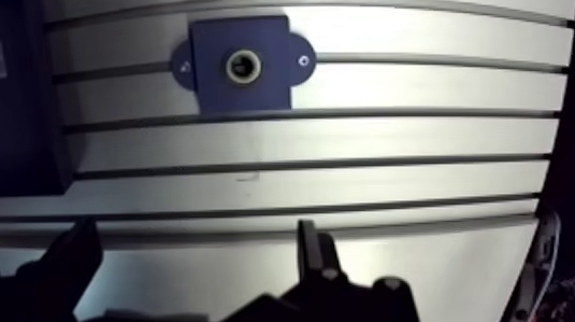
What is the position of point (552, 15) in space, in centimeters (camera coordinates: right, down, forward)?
(26.2, -14.6, 32.7)

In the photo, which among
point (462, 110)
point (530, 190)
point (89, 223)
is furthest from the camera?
point (530, 190)

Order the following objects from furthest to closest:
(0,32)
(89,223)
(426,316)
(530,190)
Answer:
(426,316)
(530,190)
(0,32)
(89,223)

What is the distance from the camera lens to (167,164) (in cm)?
37.4

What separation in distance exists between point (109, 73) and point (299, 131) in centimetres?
17.9

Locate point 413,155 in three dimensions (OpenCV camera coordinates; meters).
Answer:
(0.123, -0.006, 0.391)

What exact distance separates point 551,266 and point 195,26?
486 mm

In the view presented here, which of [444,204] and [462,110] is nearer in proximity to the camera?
[462,110]

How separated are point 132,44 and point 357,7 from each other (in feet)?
0.63

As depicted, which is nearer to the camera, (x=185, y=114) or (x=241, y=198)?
(x=185, y=114)

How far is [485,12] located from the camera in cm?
33.3

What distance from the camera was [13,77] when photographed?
31.6cm

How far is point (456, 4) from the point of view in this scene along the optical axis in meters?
0.33

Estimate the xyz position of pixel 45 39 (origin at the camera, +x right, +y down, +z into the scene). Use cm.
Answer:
(-21.2, -11.1, 30.8)

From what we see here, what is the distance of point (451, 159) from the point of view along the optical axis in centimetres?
39.6

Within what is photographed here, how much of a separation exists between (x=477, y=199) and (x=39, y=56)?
45.7 cm

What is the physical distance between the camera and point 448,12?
1.073 ft

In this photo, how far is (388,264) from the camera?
0.43 m

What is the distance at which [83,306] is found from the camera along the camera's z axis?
43.5cm

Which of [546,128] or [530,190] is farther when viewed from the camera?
[530,190]

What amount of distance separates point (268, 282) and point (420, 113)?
0.776ft

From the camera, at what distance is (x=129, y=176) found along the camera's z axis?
379 millimetres

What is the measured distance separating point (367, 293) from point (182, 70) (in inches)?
10.35
